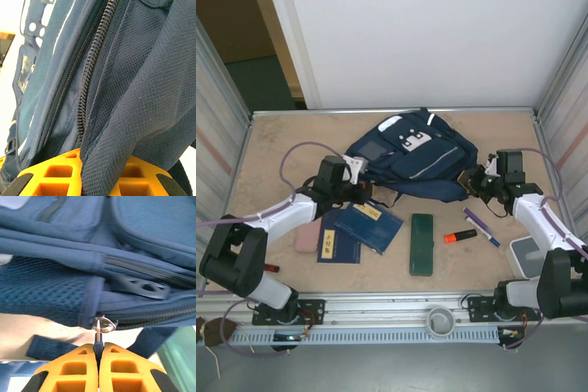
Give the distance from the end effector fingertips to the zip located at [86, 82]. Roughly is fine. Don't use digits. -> Five centimetres
